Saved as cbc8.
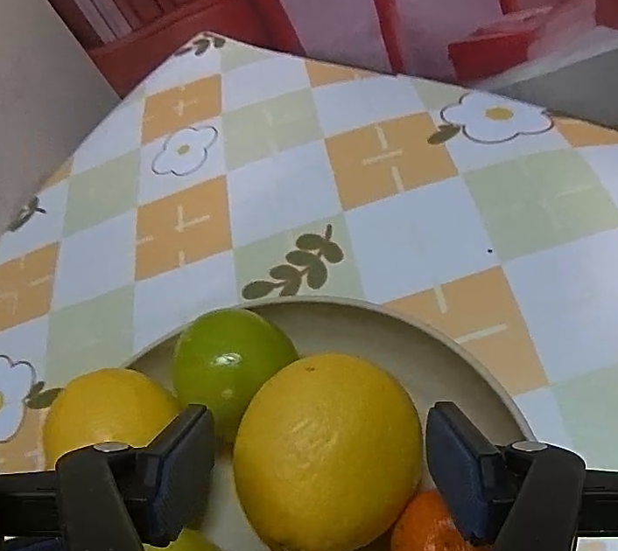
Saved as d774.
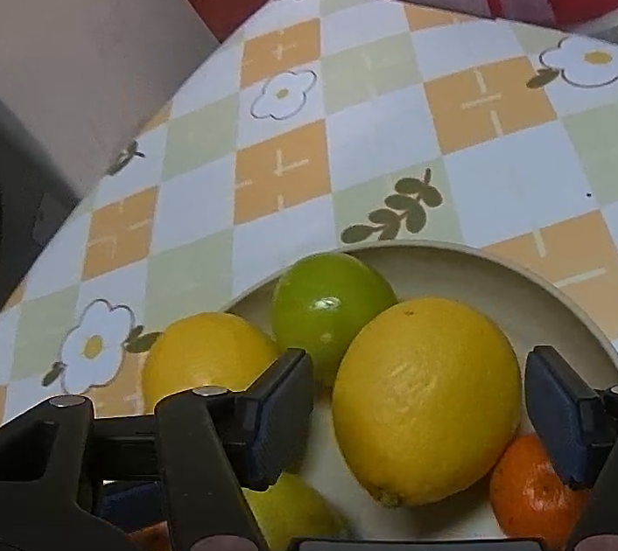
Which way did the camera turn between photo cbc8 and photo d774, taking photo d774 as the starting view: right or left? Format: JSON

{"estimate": "right"}

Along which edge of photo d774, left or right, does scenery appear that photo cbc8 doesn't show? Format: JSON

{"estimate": "left"}

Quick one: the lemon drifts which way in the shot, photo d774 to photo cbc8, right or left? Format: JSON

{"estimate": "left"}

